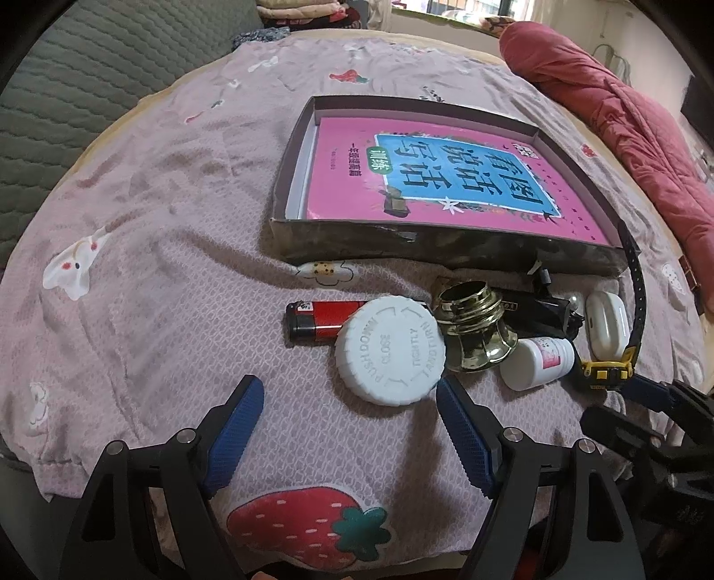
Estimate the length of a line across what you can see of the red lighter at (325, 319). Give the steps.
Real span ≈ 2.1 cm
Edges: (325, 301), (325, 344)
Apparent span = 344 - 301 = 43 px
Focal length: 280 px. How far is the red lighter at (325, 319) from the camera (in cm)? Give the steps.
Depth = focal length * real span / apparent span = 280 * 2.1 / 43 = 13.7 cm
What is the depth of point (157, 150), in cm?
22.4
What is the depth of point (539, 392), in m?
0.125
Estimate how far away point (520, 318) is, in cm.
14.2
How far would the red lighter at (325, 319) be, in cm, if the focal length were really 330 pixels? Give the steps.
Depth = focal length * real span / apparent span = 330 * 2.1 / 43 = 16.1 cm
